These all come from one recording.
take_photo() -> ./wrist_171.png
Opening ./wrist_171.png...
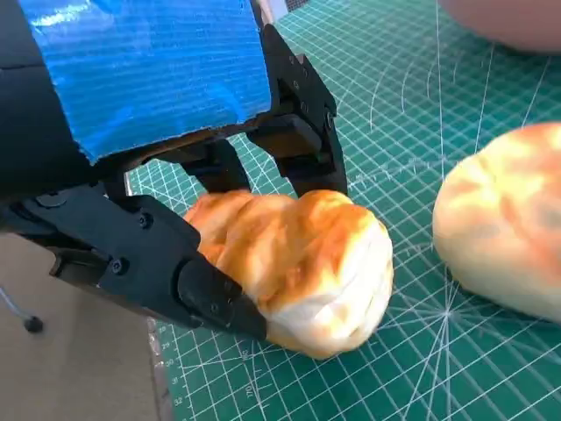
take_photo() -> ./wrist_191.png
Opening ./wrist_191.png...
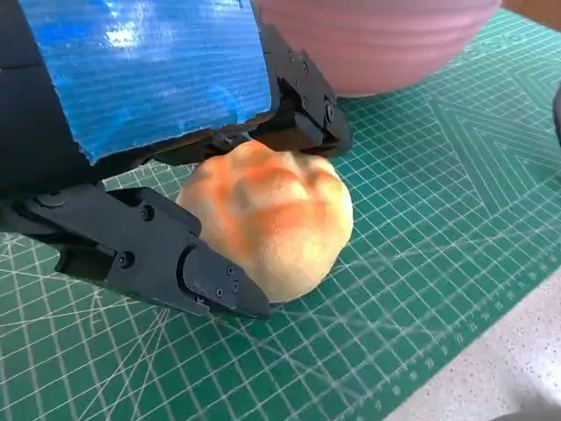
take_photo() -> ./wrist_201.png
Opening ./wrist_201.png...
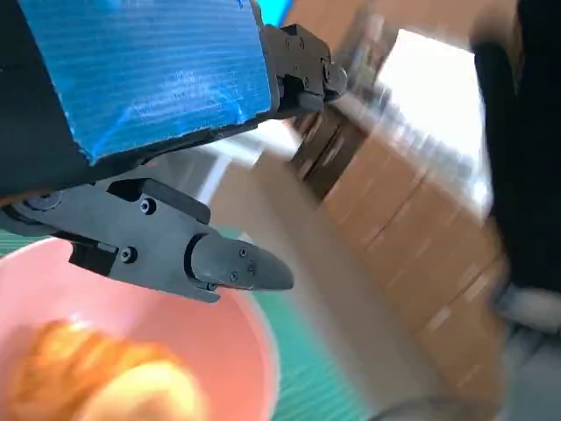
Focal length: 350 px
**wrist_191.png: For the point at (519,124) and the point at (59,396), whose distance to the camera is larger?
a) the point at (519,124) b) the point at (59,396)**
a) the point at (519,124)

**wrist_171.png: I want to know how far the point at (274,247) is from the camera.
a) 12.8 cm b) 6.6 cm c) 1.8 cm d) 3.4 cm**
a) 12.8 cm

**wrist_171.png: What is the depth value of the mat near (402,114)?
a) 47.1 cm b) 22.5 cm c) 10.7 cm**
b) 22.5 cm

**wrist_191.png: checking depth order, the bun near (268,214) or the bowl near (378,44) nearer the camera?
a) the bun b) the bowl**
a) the bun

